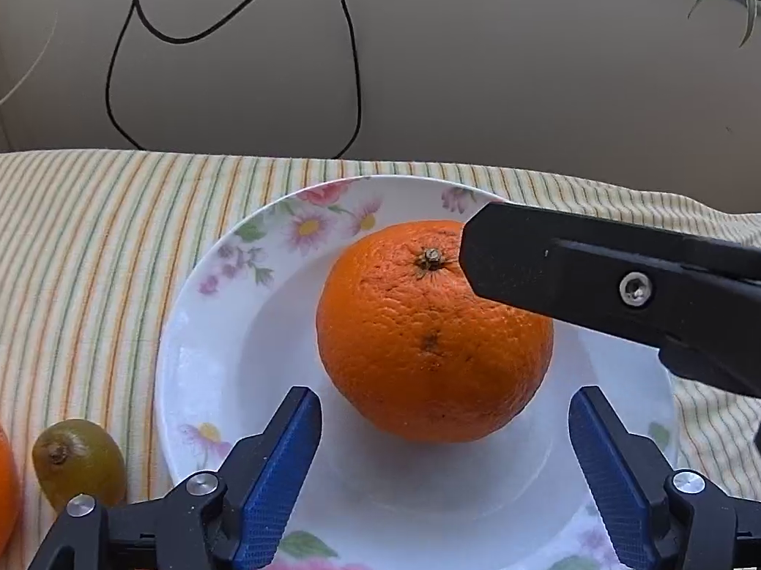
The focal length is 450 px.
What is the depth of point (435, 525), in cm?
12.9
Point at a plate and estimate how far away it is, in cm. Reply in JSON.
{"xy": [415, 551], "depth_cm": 11.7}
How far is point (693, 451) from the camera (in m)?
0.176
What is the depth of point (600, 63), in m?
0.415
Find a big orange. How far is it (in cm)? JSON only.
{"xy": [431, 359], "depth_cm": 11.2}
